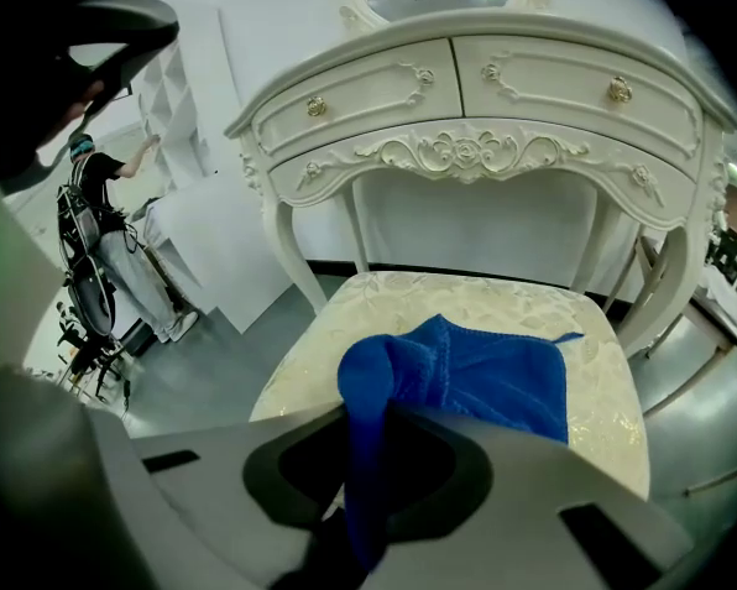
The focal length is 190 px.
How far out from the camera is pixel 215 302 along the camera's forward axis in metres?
0.76

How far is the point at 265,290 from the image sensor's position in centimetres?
99.5

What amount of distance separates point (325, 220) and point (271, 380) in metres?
0.91

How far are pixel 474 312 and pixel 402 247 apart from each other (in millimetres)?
710

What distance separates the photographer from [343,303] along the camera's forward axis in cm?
20.3

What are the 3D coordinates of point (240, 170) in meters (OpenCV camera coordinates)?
(-0.630, -0.626, 0.731)

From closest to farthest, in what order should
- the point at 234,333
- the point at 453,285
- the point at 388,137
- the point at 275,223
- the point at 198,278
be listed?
the point at 453,285 < the point at 388,137 < the point at 275,223 < the point at 198,278 < the point at 234,333

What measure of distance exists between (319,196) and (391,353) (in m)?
0.32

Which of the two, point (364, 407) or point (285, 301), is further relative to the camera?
point (285, 301)

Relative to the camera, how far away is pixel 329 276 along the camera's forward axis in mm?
1147

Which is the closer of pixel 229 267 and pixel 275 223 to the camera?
pixel 275 223

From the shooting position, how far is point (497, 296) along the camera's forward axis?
0.16 m

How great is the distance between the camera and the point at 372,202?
744 mm

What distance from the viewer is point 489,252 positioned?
652 mm

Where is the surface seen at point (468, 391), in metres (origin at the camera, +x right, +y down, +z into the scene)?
(0.067, 0.064, 0.106)

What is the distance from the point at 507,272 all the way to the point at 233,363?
1304 mm

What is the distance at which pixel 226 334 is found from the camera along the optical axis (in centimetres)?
92.7

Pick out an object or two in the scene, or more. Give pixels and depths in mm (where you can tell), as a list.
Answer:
- person (94, 220)
- seat (367, 308): 188 mm
- cloth (477, 376)
